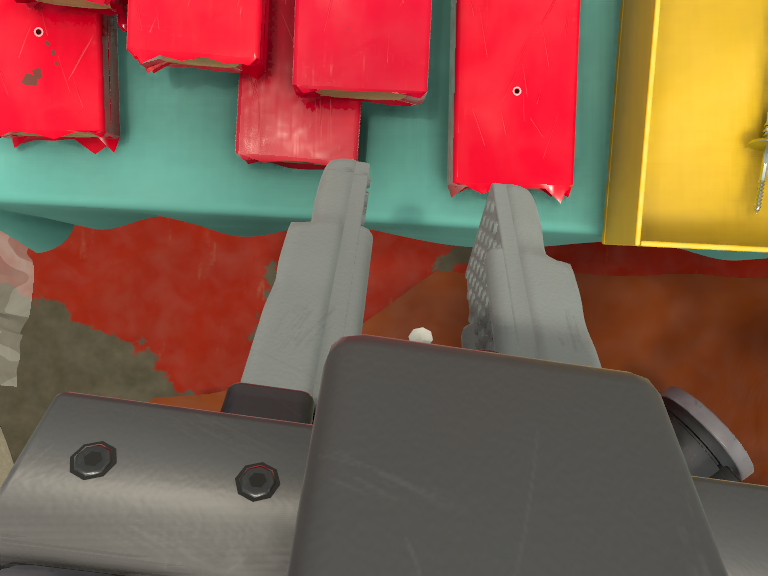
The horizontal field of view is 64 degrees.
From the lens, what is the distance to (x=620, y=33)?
250mm

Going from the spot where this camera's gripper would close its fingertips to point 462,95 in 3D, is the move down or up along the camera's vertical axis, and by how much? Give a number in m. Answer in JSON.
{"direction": "up", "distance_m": 0.055}

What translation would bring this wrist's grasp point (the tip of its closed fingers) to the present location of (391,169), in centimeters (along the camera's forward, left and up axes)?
(9.6, 0.6, 3.1)

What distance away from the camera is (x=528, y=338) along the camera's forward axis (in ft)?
0.352

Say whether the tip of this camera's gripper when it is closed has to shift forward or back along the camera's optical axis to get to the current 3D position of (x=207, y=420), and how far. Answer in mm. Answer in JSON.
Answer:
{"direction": "back", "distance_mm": 84}

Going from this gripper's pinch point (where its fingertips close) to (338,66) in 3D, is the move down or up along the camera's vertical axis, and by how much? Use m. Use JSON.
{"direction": "up", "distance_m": 0.059}

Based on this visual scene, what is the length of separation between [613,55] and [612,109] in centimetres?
2.2

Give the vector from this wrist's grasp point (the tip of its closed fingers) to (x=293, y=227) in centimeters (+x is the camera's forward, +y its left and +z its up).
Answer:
(-3.5, 2.7, -0.5)

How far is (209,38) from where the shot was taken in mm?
211

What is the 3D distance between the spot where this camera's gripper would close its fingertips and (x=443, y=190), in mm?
102

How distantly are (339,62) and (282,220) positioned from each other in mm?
88

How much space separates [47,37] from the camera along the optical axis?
225 millimetres

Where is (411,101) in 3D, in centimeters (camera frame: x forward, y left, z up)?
(22.9, -1.0, 6.9)

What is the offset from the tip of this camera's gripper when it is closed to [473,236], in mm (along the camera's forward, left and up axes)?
(143, -34, 8)

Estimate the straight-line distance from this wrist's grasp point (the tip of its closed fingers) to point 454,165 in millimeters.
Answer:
87

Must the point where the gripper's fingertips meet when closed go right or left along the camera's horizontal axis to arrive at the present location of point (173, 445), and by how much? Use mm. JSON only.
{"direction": "left", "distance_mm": 33}

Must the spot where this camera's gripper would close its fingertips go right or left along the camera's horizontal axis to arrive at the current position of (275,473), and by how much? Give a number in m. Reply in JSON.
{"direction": "left", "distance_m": 0.021}

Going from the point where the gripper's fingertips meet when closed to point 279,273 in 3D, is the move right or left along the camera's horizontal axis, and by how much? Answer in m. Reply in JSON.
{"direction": "left", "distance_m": 0.028}

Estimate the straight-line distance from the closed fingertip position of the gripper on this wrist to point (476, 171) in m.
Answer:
0.088

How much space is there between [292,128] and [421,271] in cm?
75.5
